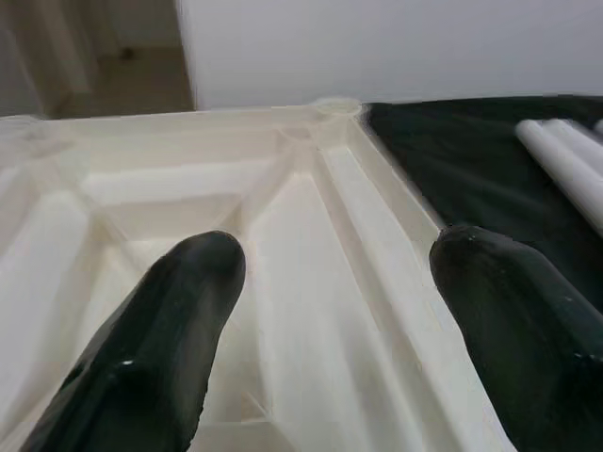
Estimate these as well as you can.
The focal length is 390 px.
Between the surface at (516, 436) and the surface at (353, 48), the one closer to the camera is the surface at (516, 436).
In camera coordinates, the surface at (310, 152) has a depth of 326 mm.
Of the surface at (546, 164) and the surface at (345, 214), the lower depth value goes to the surface at (345, 214).
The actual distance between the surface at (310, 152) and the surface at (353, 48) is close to 153 mm.
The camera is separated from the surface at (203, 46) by 377 mm.
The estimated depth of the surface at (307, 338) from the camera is 173 mm.
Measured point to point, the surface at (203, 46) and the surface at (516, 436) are 400 mm apart.
